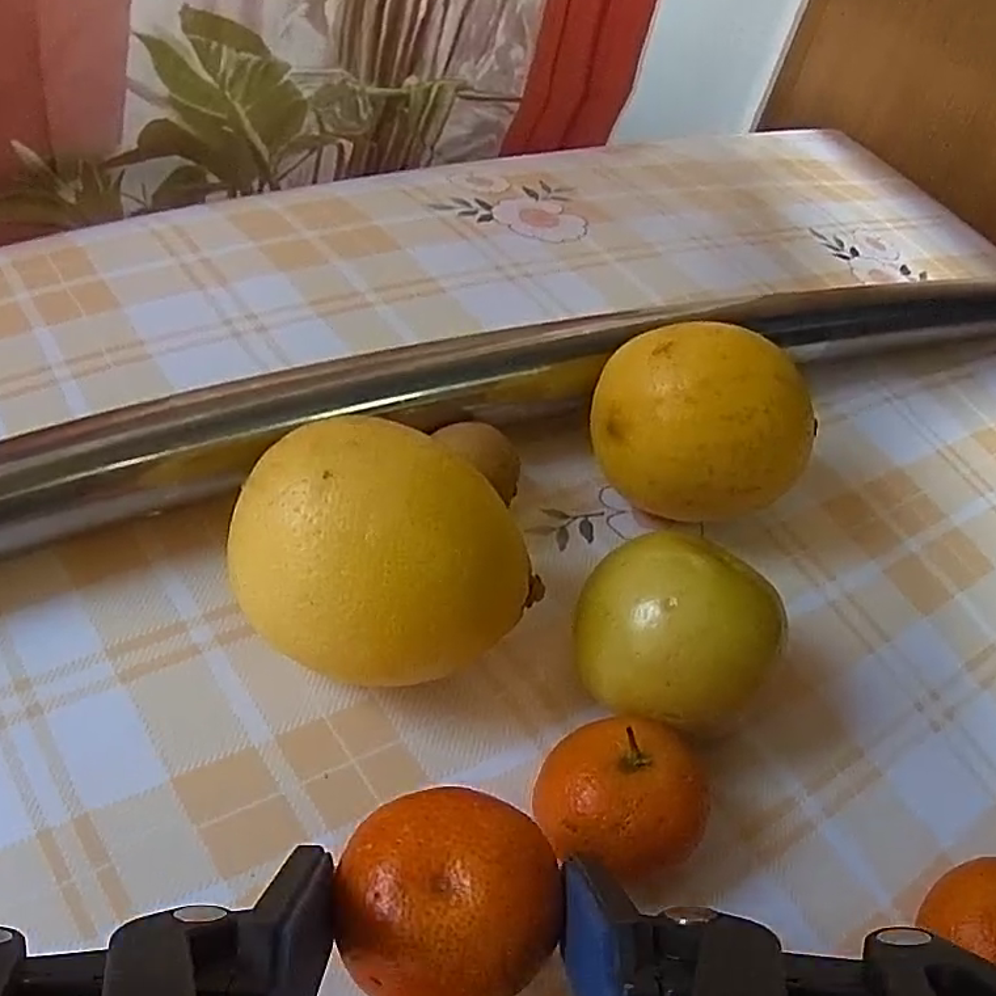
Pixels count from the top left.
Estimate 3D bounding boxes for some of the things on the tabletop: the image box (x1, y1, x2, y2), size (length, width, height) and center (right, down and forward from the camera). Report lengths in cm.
1. yellow lemon: [227, 417, 533, 687], [5.9, 3.7, 5.3], [-2.5, 2.0, 19.9] cm
2. green apple: [574, 531, 788, 733], [4.3, 3.2, 4.3], [3.5, 3.6, 21.1] cm

